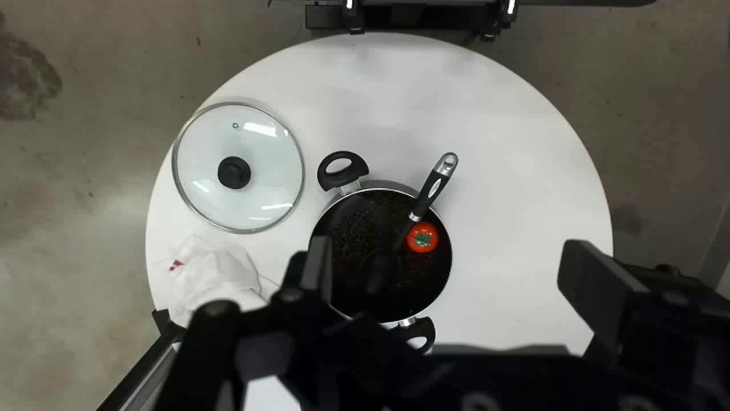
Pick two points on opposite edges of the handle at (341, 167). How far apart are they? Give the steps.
True span ≈ 8.0 cm
Opposite edges: (317, 177), (363, 159)
Span in the image = √((363 - 317)² + (177 - 159)²) = 49 px
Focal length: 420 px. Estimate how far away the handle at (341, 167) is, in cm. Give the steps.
Depth = focal length · true span / span in the image = 420 · 8.0 / 49 = 68.6 cm
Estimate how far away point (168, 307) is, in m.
0.889
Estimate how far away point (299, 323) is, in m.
0.103
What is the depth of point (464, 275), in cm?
82.5
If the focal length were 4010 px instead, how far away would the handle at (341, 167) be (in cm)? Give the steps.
Depth = focal length · true span / span in the image = 4010 · 8.0 / 49 = 654.7 cm
